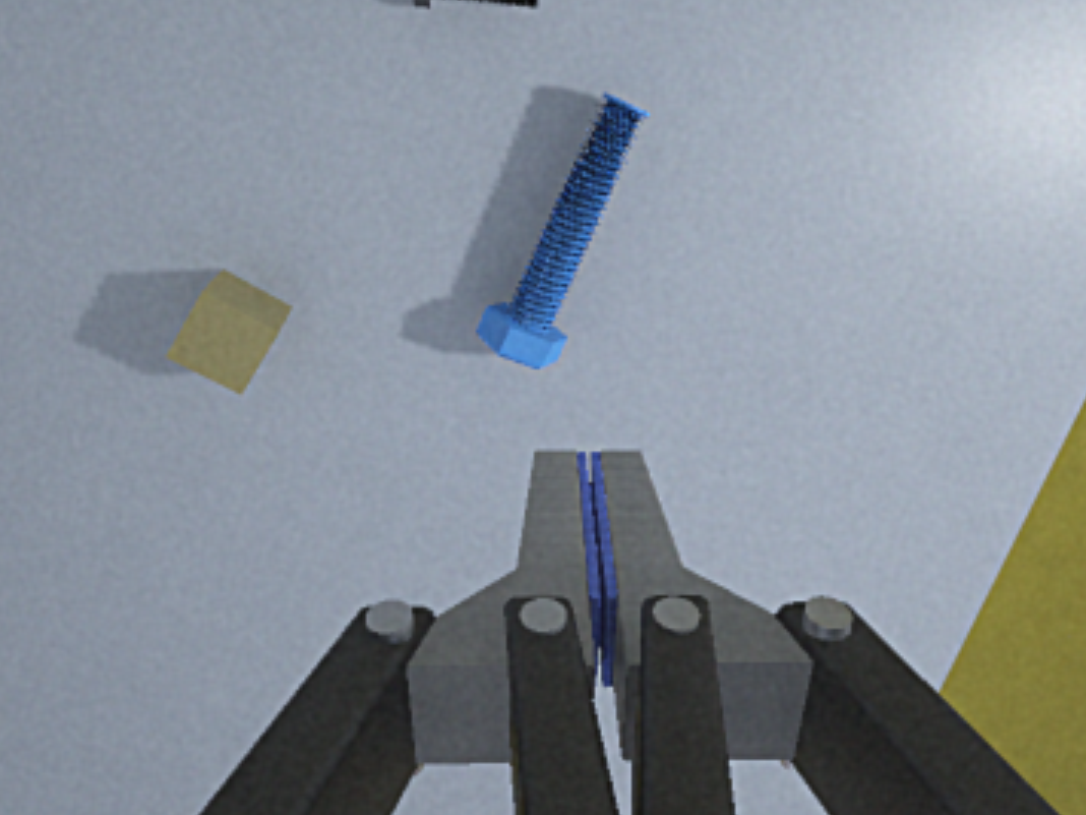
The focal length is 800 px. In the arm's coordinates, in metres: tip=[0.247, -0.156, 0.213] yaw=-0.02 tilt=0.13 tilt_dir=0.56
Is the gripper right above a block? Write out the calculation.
Block: at (230, 331)
Where the gripper would land: (503, 234)
Error right in the image ≈ -0.083 m
Error up in the image ≈ -0.021 m
Image right, in the arm's axes = (cos(yaw), sin(yaw)) = (cos(-0.02), sin(-0.02)) = (1.000, -0.020)
Image up, in the arm's axes = (-sin(yaw), cos(yaw)) = (0.020, 1.000)
Move = error right × image right + error up × image up = -0.083 × (1.000, -0.020) + (-0.021) × (0.020, 1.000) = (-0.083, -0.019) m
Goal = tip + move = (0.247, -0.156) + (-0.083, -0.019) = (0.164, -0.175) m
Length of the move = √((-0.083)² + (-0.019)²) = 0.085 m
Lined up (within 0.02 m)? 0.085 ≥ 0.02, so no
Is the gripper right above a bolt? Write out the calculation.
Bolt: at (562, 245)
Where the gripper would land: (503, 234)
Error right in the image ≈ 0.016 m
Error up in the image ≈ 0.000 m
Image right, in the arm's axes = (cos(yaw), sin(yaw)) = (cos(-0.02), sin(-0.02)) = (1.000, -0.020)
Image up, in the arm's axes = (-sin(yaw), cos(yaw)) = (0.020, 1.000)
Move = error right × image right + error up × image up = 0.016 × (1.000, -0.020) + 0.000 × (0.020, 1.000) = (0.016, 0.000) m
Goal = tip + move = (0.247, -0.156) + (0.016, 0.000) = (0.263, -0.156) m
Length of the move = √(0.016² + 0.000²) = 0.016 m
Lined up (within 0.02 m)? 0.016 < 0.02, so yes
